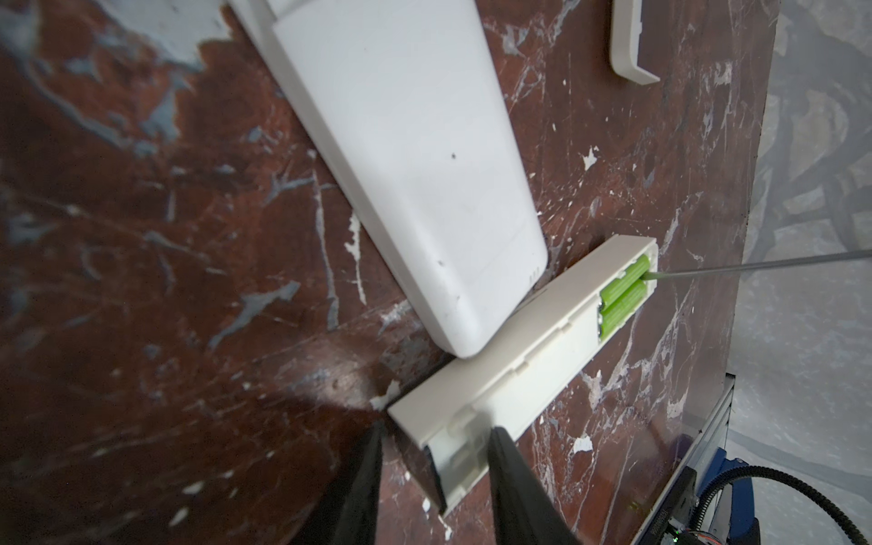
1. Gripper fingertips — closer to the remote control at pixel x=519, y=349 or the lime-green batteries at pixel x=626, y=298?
The nearer one: the remote control.
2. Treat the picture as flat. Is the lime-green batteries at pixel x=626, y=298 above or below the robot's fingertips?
The lime-green batteries at pixel x=626, y=298 appears above the robot's fingertips in the picture.
